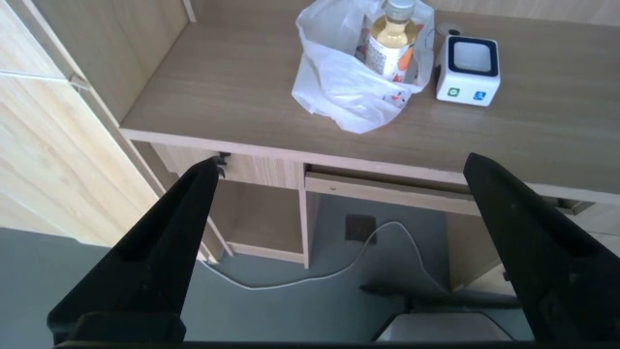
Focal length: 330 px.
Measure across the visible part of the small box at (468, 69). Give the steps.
True size: about 11.9 cm
Edge pixels: (464, 103), (472, 38)
Size in pixels = sqrt((472 - 464)^2 + (103 - 38)^2) = 65 px
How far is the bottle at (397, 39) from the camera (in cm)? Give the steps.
True size: about 6.4 cm
Edge pixels: (370, 35), (414, 42)
Size in pixels = sqrt((414 - 370)^2 + (42 - 35)^2) = 45 px
Depth = focal length * true size / size in pixels = 330 * 6.4 / 45 = 46.9 cm
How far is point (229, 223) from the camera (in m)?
1.020
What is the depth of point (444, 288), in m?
1.053
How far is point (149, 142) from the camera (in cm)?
54.9
